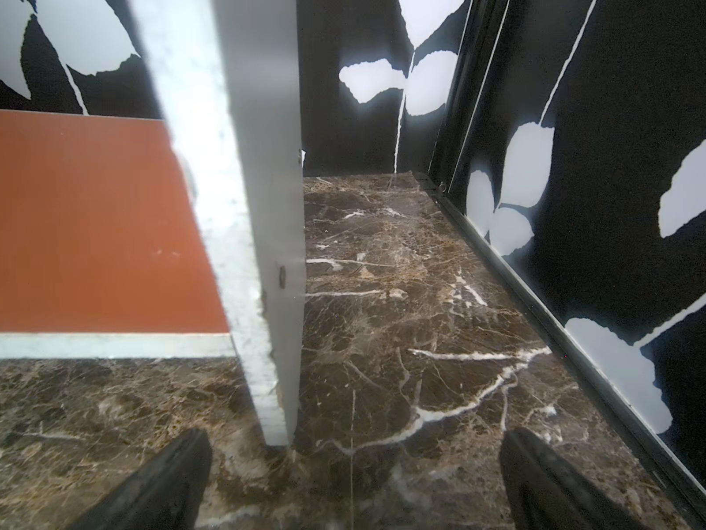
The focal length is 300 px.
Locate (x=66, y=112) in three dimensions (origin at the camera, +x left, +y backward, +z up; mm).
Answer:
(318, -331, 158)

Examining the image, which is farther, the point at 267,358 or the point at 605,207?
the point at 605,207

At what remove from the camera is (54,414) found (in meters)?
0.18

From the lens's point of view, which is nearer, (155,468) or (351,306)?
(155,468)

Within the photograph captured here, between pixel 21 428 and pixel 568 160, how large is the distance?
472mm

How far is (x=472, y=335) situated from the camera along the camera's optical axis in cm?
24.5

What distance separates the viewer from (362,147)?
0.44 meters

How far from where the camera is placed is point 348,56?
14.55 inches

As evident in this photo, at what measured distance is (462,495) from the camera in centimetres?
16.4

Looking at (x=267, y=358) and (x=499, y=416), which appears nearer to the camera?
(x=267, y=358)

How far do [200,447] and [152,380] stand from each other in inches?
5.59

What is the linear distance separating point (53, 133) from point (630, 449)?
389mm

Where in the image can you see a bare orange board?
(60, 219)

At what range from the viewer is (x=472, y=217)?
1.494 feet

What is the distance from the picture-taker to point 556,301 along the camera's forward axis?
330 mm

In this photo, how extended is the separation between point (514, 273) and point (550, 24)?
25.1cm

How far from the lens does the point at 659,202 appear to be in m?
0.24

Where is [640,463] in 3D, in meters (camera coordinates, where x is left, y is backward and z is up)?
(-0.181, -0.184, -0.117)
